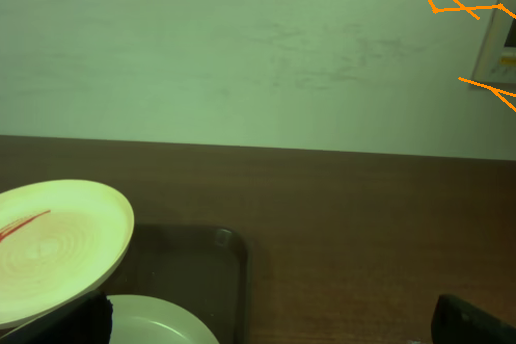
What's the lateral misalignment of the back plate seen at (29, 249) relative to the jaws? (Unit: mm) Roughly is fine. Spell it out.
left: two hundred forty-four millimetres

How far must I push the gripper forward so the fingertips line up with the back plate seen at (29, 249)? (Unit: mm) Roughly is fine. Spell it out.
two hundred six millimetres

